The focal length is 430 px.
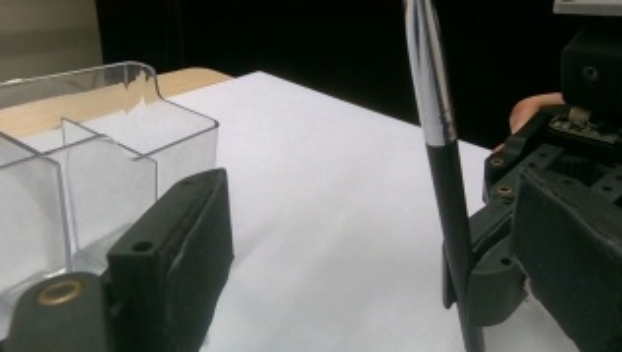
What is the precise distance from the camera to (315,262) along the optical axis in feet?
0.88

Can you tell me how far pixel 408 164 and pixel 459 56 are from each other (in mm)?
765

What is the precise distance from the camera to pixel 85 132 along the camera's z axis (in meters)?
0.20

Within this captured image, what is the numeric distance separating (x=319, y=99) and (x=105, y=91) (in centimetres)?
34.3

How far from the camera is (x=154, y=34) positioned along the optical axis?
1.37 meters

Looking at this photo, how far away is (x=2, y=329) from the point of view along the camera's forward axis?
0.14 metres

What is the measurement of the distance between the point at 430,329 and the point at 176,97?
0.35m

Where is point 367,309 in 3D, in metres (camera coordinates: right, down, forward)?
(0.032, 0.075, 0.239)

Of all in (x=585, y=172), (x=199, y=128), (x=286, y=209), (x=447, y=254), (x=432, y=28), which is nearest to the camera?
(x=432, y=28)

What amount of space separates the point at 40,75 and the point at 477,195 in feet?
5.31

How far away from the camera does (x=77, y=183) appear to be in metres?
0.15

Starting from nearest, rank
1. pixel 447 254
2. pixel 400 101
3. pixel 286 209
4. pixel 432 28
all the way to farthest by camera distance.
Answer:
pixel 432 28
pixel 447 254
pixel 286 209
pixel 400 101

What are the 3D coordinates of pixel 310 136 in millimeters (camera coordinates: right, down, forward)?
(0, -40, 429)

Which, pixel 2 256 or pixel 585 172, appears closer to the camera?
pixel 2 256

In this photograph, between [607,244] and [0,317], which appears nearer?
[607,244]

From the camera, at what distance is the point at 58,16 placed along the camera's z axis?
149.3cm

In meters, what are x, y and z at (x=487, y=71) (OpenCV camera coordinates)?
(0.442, -0.261, 1.041)

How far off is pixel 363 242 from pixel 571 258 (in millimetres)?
220

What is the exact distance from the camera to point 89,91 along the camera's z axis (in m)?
0.21

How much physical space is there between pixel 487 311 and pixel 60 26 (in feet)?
5.76

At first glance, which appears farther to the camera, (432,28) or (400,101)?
(400,101)

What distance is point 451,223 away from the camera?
114 mm

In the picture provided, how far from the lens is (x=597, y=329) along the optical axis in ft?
0.23
